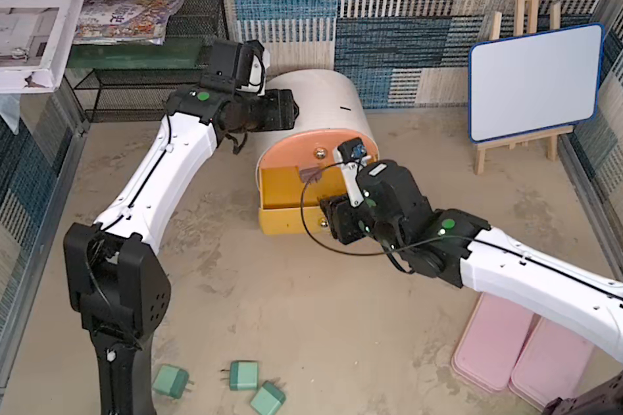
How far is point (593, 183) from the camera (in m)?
1.133
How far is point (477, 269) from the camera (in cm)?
54.7
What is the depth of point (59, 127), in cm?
119.6
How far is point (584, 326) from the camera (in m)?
0.480
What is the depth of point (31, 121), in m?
1.077
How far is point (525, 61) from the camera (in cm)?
101.3
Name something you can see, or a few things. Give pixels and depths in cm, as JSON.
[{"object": "green plug", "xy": [173, 381], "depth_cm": 82.0}, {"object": "colourful picture book", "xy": [129, 20], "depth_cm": 85.6}, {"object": "white board on easel", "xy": [529, 85], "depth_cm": 101.7}, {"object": "black wire shelf", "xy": [111, 82], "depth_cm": 117.9}, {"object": "white Inedia box", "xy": [6, 31], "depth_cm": 76.4}]
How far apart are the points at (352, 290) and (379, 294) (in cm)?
5.3
